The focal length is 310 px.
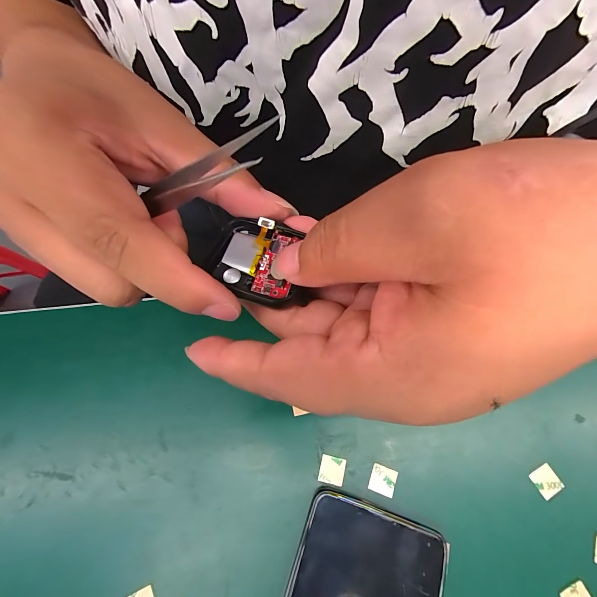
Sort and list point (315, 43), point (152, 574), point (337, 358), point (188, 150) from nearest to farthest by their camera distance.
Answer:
point (337, 358), point (188, 150), point (315, 43), point (152, 574)

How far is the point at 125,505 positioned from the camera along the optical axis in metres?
0.189

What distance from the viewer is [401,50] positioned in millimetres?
142

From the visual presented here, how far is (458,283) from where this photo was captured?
0.070 meters

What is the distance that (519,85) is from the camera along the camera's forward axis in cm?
14.2

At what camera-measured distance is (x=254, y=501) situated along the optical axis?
0.611 ft

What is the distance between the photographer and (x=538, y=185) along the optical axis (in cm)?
6.4

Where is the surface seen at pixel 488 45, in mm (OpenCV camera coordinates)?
(81, -107, 132)

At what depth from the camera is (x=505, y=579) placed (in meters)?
0.167

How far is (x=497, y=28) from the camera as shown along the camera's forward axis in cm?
12.7

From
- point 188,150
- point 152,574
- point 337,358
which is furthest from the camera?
point 152,574

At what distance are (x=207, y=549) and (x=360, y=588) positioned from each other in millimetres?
87

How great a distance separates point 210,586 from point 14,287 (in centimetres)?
132.2

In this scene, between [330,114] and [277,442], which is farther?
[277,442]

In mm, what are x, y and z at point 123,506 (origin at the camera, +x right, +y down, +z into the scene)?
(-106, 127, 189)

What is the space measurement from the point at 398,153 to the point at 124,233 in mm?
157

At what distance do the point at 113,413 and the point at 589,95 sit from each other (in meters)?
0.322

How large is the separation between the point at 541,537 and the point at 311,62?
29.4 centimetres

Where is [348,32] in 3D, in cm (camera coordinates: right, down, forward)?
(2.3, -11.9, 14.1)

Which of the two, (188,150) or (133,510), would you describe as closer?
(188,150)

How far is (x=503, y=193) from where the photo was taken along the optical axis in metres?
0.066

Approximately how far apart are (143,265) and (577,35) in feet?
0.623

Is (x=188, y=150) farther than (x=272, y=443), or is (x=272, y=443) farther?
(x=272, y=443)
